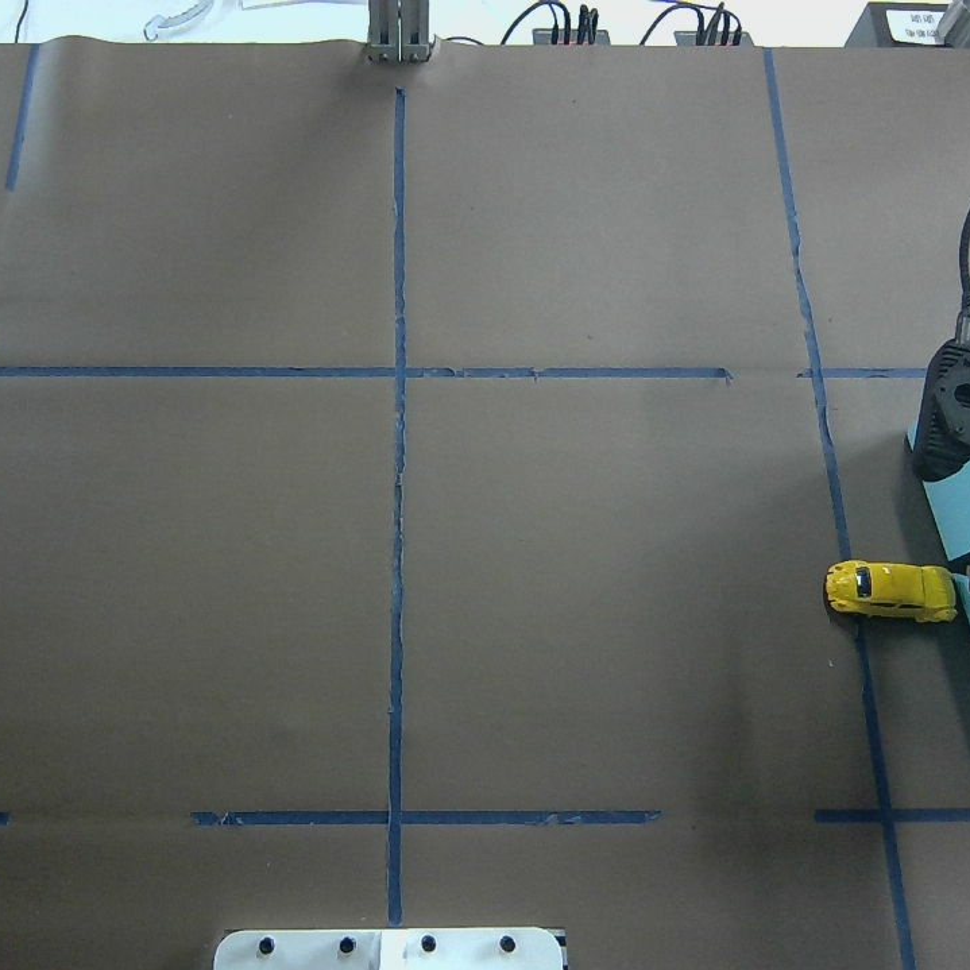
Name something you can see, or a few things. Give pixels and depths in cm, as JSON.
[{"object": "aluminium frame post", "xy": [397, 30], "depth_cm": 99.0}]
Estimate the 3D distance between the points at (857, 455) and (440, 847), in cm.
51.5
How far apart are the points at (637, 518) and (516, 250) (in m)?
0.299
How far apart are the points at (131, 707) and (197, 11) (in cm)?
88.4
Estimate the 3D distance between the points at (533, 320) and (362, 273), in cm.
17.6
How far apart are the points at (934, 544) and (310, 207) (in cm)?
67.5
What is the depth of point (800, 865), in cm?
74.4
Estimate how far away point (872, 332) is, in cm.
91.7
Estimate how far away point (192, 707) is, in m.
0.788
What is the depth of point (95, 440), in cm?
86.6
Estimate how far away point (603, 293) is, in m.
0.931
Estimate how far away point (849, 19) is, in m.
1.188
